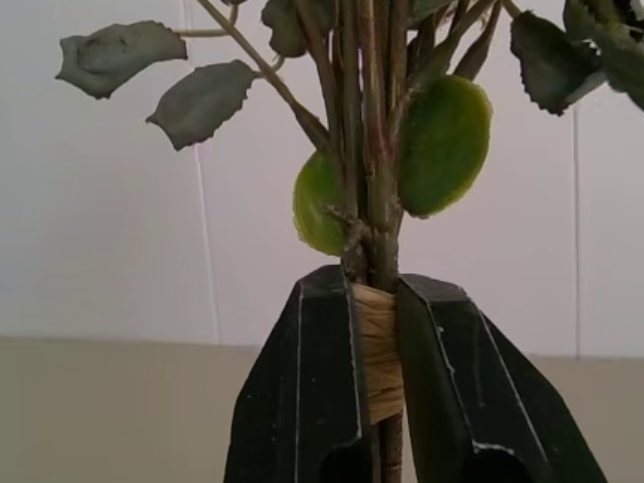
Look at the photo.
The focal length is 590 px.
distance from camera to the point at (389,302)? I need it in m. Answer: 0.102 m
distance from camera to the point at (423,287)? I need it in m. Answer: 0.093 m
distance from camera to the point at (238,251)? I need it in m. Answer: 0.646 m
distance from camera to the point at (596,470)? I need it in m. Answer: 0.061 m
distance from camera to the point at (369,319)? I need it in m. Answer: 0.101 m
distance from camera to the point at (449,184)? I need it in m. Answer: 0.105 m
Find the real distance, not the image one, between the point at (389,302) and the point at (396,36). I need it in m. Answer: 0.046 m
